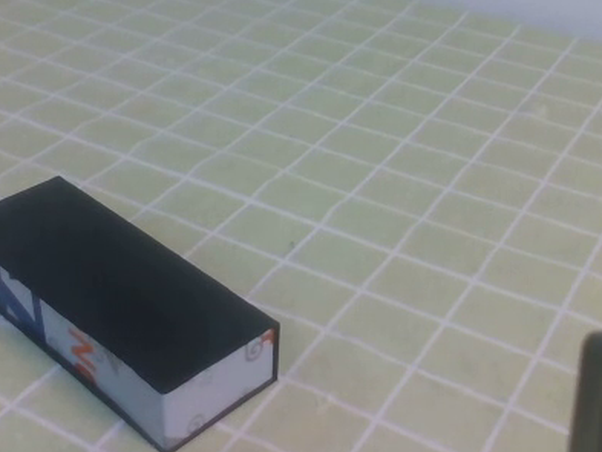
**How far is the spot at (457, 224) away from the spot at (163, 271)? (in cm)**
20.2

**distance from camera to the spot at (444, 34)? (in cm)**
81.9

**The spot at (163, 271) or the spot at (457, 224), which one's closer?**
spot at (163, 271)

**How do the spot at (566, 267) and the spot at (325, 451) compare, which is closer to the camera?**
spot at (325, 451)

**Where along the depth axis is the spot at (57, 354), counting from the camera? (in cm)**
45.3

